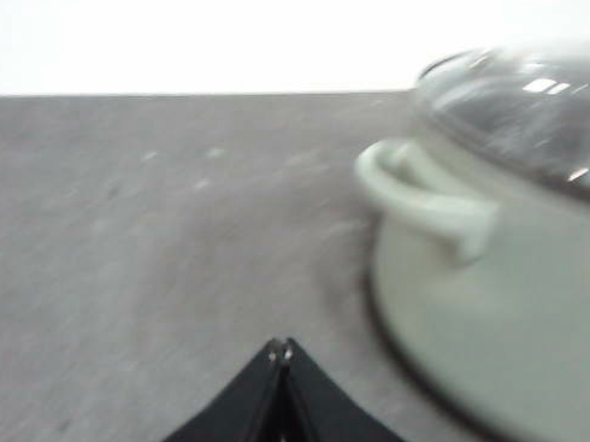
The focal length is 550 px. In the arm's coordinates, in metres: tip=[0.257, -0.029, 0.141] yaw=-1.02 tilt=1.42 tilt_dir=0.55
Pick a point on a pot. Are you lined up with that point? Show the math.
Pot: pixel (513, 329)
Going straight down, the gripper lands: below the image
Error right in the image ≈ 0.097 m
Error up in the image ≈ 0.078 m
Image right, in the arm's axes = (cos(yaw), sin(yaw)) = (cos(-1.02), sin(-1.02)) = (0.523, -0.852)
Image up, in the arm's axes = (-sin(yaw), cos(yaw)) = (0.852, 0.523)
Move = error right · image right + error up · image up = 0.097 · (0.523, -0.852) + 0.078 · (0.852, 0.523) = (0.117, -0.042) m
New position = tip + move = (0.257, -0.029) + (0.117, -0.042) = (0.374, -0.071) m
Length of the move = √(0.117² + (-0.042)²) = 0.124 m
Lined up (within 0.02 m)? 0.124 ≥ 0.02, so no
